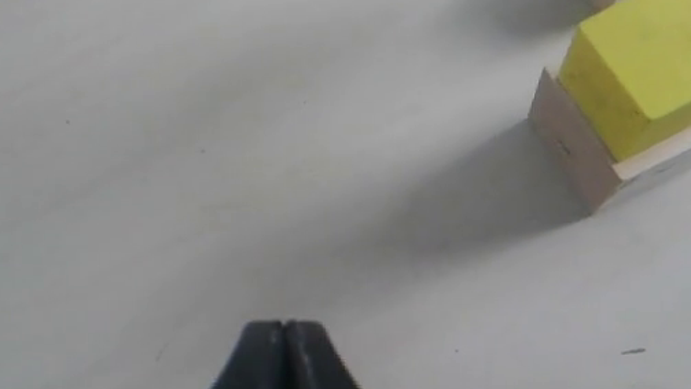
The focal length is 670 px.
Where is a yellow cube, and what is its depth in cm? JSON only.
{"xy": [644, 65], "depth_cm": 31.9}
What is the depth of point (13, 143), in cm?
55.9
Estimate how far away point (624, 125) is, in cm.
33.9
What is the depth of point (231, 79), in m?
0.529
